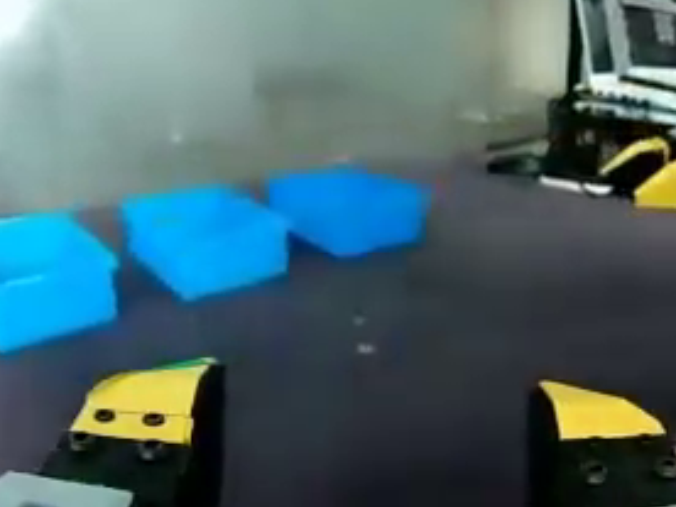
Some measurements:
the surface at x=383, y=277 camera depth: 47.2 cm
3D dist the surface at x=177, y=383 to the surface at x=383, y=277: 37.6 cm
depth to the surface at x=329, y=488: 24.0 cm
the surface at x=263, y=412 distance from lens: 29.6 cm
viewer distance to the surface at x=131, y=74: 66.6 cm
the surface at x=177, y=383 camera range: 10.3 cm
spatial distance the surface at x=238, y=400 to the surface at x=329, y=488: 8.9 cm
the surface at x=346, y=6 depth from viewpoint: 85.8 cm
